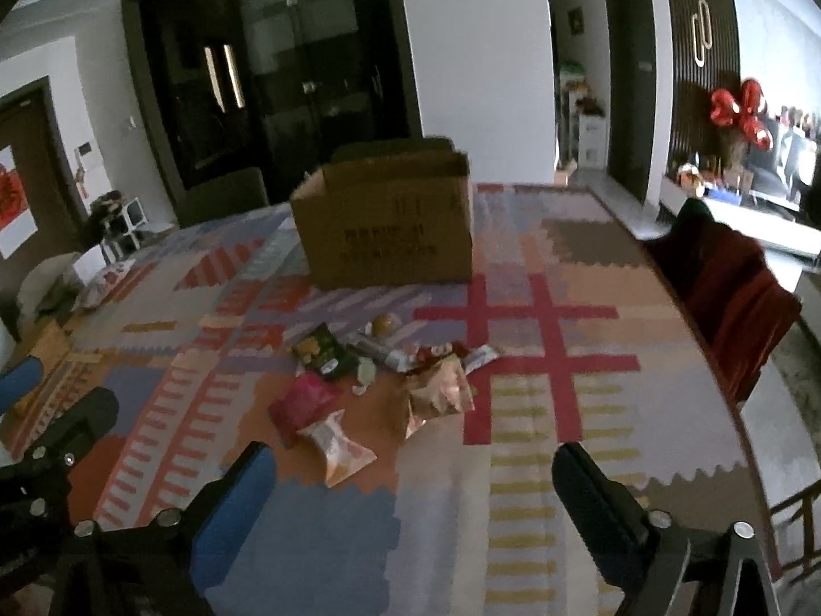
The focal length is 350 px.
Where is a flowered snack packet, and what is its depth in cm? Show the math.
Location: (345, 456)
Edge pixels: (323, 419), (353, 474)
Size in the image = √((353 − 323)² + (474 − 419)²) = 63 px
Actual size ≈ 5.5 cm
Depth = focal length × actual size / size in the image = 350 × 5.5 / 63 = 30.6 cm
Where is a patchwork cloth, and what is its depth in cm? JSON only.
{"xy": [445, 561], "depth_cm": 22.4}
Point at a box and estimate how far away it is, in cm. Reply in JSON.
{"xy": [376, 221], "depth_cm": 41.6}
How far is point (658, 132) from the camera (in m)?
1.779
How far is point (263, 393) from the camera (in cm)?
37.1
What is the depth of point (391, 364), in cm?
36.5
